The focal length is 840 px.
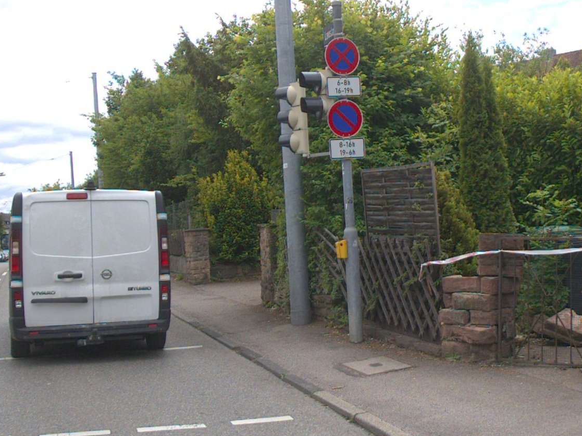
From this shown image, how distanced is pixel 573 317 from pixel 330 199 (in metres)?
3.84

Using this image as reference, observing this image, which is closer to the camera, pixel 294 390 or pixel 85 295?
pixel 294 390

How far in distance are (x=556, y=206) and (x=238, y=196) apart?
10804 millimetres

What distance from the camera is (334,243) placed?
36.6 feet

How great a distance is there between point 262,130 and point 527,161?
3.98 metres

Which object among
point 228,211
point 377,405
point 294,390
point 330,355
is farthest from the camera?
point 228,211

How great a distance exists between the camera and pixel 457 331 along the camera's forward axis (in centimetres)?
817

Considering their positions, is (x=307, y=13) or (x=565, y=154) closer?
(x=565, y=154)

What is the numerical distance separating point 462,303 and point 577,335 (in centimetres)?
112

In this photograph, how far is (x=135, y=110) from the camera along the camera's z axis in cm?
3018

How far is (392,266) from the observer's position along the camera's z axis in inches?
372

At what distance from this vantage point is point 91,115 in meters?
33.0

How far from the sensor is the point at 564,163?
11058 mm

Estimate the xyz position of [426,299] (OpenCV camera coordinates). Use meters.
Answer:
(1.41, 0.82, 8.74)

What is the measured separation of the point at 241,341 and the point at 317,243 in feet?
5.63

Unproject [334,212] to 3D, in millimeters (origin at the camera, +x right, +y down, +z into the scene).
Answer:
(610, -73, 11886)

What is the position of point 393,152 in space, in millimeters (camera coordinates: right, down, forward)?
(1484, -902, 12120)

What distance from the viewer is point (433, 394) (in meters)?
6.89

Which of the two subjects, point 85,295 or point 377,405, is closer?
point 377,405

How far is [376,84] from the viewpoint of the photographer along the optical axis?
12069 millimetres

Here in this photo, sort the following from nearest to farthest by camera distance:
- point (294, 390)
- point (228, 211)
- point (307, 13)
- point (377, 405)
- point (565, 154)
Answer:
point (377, 405), point (294, 390), point (565, 154), point (307, 13), point (228, 211)

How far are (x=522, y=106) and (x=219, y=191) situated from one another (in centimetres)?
1051

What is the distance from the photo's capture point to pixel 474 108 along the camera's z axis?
32.8 feet
